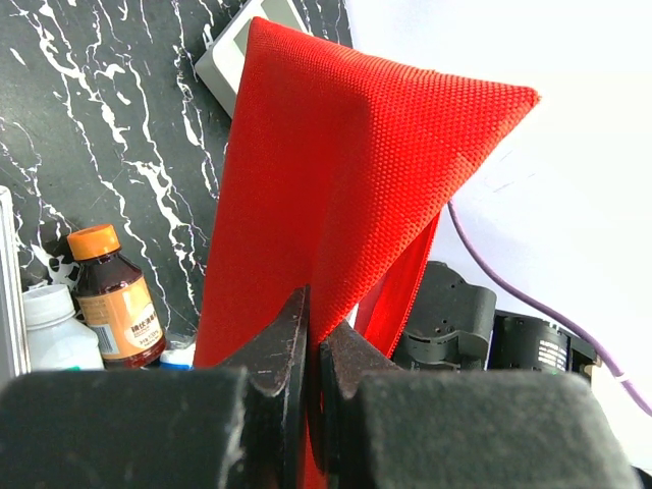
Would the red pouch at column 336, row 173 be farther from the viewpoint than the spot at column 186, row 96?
No.
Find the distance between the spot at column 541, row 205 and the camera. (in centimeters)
59.3 centimeters.
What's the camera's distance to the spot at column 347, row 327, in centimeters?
10.3 centimeters.
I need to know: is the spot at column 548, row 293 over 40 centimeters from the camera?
Yes.
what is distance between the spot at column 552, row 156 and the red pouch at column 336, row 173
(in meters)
0.569 meters.
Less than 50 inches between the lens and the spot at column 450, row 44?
Yes.
